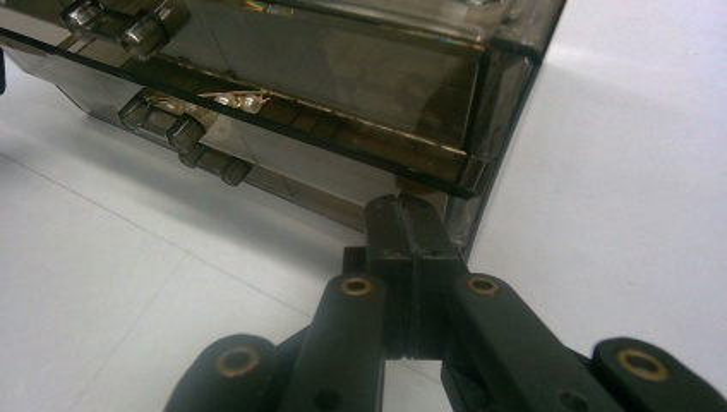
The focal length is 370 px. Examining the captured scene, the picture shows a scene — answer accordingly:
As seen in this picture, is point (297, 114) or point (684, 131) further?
point (684, 131)

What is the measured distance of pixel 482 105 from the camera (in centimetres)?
6.6

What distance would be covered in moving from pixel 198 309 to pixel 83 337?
50mm

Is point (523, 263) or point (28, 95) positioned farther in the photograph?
point (28, 95)

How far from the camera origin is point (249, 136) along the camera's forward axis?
0.106m

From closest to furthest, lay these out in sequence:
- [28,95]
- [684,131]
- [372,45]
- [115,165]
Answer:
[372,45]
[684,131]
[115,165]
[28,95]

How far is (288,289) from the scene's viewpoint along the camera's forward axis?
0.155m

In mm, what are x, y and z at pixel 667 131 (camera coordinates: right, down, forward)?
(140, -34, 169)

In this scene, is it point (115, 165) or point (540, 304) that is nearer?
point (540, 304)

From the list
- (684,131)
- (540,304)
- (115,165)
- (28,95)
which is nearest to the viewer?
(540,304)

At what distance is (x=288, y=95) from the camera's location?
0.299 ft

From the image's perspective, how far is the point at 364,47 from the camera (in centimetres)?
6.8

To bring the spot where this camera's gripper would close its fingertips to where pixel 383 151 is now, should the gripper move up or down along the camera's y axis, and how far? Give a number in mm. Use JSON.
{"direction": "up", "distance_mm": 19}

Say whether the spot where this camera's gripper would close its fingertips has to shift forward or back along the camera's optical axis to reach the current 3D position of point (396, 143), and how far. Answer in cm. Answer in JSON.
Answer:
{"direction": "back", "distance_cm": 2.9}

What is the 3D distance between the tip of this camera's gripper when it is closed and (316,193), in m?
0.047

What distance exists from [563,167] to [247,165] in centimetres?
14.1

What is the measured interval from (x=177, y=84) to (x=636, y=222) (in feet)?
0.576

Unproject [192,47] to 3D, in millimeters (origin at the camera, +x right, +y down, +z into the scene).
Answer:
(-43, -40, 94)

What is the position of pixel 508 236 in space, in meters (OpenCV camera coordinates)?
(0.060, 0.013, 0.155)

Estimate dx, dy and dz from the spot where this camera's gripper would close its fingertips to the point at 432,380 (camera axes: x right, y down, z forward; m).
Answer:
(0.016, 0.056, 0.020)

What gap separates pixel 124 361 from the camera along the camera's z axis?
5.84 inches

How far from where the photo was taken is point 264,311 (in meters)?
0.152

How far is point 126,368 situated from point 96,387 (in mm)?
12

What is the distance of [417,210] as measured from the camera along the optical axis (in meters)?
0.092

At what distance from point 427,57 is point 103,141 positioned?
21.7 centimetres

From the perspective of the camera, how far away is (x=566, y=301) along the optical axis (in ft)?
0.458

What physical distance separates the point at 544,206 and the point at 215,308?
0.477 feet
